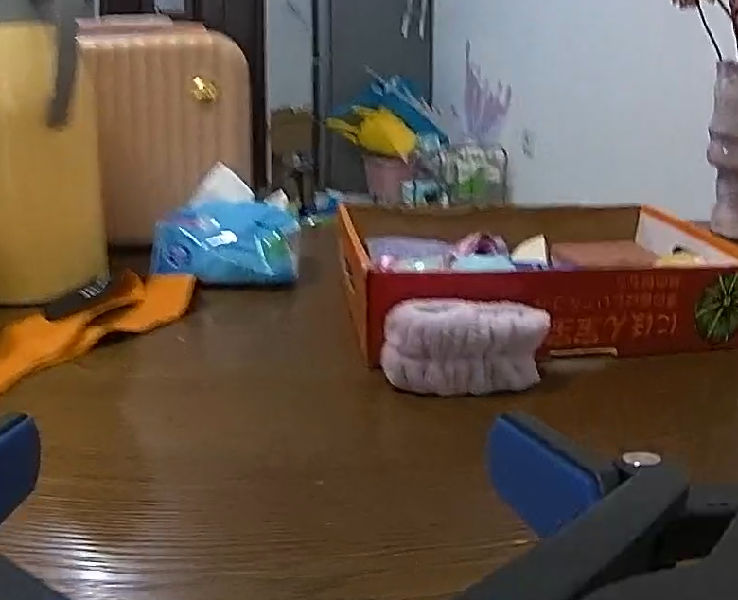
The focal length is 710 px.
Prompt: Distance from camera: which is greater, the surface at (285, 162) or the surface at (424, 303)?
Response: the surface at (285, 162)

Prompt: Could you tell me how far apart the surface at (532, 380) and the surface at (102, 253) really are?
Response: 0.415 m

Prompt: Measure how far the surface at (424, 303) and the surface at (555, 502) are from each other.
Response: 0.340 m

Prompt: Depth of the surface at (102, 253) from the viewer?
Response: 0.640 m

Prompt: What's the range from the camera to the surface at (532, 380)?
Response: 0.462 m

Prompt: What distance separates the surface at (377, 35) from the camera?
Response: 3.191 m

